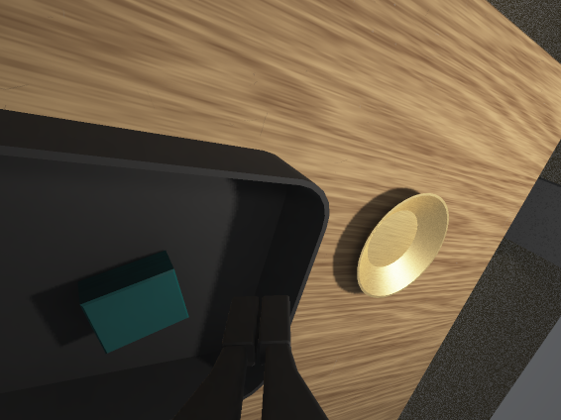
Relative to the camera, the plate at [402, 245] sits at a depth of 47.1 centimetres.
The vector from the block at [132, 300] to the bin at [107, 230] has a length of 5.5 centimetres.
Along the optical axis, the point at [402, 218] is offset behind the point at [122, 100] by 20.2 centimetres.
The bin at [107, 230] sits 27.5 centimetres from the camera.
The estimated depth of the block at [132, 300] from the camera is 27.8 centimetres.
The point at [259, 223] sits 34.1 centimetres from the camera.
The depth of the point at [165, 368] is 35.6 centimetres.
